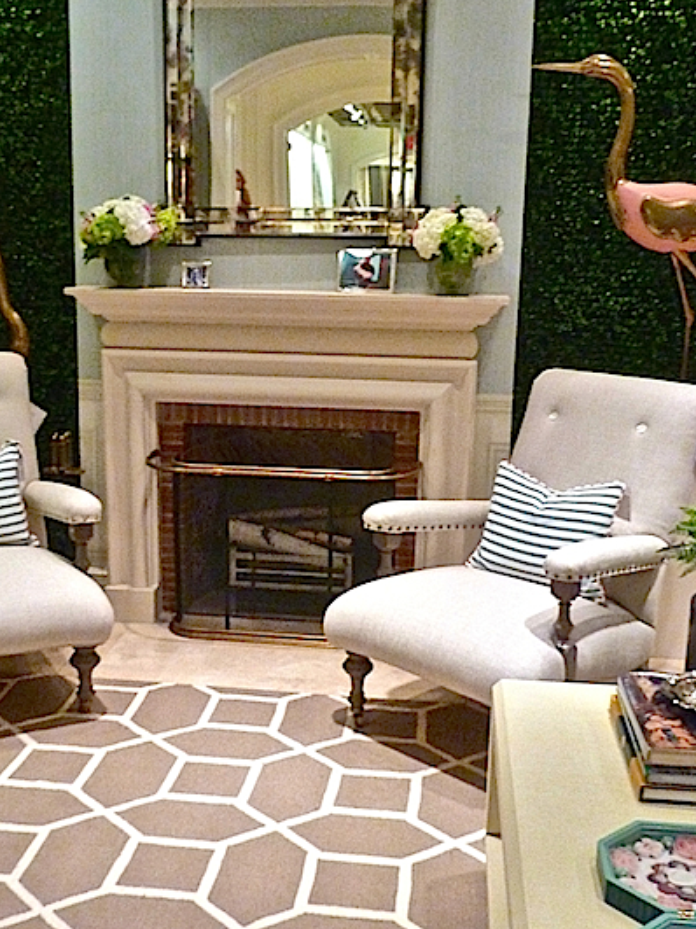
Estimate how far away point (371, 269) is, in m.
3.708
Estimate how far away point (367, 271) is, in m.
3.708
